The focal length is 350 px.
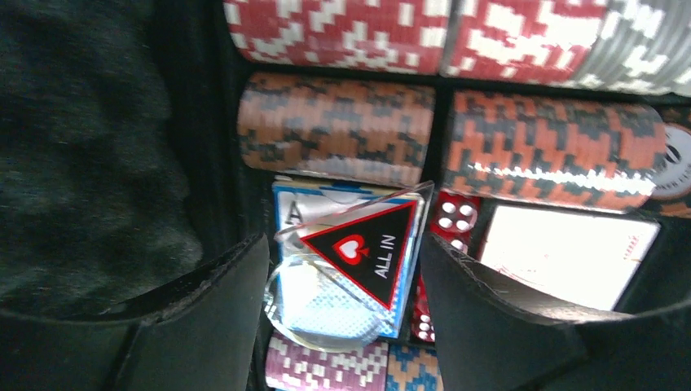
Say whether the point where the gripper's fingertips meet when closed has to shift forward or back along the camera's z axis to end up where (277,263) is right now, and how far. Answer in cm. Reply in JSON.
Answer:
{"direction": "forward", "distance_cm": 2.7}

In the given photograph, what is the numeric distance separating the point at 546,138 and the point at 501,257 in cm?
6.7

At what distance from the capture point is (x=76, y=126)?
0.345 feet

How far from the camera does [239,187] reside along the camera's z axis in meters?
0.146

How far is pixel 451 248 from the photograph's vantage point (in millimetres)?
118

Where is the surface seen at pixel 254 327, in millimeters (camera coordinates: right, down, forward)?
(-32, 45, 122)

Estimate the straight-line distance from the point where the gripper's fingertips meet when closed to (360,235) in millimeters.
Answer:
11

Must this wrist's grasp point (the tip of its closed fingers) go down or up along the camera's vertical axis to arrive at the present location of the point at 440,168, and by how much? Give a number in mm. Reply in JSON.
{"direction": "up", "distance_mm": 28}

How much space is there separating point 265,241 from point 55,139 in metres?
0.073

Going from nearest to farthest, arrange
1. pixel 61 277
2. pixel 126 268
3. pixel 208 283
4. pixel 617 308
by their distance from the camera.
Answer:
pixel 208 283
pixel 61 277
pixel 126 268
pixel 617 308

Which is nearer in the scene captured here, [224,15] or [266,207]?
[224,15]

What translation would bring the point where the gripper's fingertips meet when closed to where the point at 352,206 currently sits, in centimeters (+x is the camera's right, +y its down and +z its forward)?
(0.4, -1.3, 0.7)

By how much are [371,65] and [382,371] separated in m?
0.158

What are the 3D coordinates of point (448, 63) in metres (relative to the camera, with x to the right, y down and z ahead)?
(0.032, -0.042, 0.111)

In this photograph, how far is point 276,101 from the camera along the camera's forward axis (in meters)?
0.125

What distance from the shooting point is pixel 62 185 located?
4.18 inches

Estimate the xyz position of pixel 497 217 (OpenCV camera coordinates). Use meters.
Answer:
(0.065, 0.009, 0.152)

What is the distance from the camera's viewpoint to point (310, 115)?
0.124 meters

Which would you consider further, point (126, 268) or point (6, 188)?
point (126, 268)

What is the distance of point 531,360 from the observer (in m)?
0.059

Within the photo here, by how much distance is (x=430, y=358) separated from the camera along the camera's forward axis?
0.195 meters

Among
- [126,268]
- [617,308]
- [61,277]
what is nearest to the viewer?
[61,277]

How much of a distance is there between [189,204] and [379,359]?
130mm

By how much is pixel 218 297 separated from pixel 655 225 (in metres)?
0.168

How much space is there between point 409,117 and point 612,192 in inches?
2.89

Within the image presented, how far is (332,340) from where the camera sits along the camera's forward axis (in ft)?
0.637

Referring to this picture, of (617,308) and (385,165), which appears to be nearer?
(385,165)
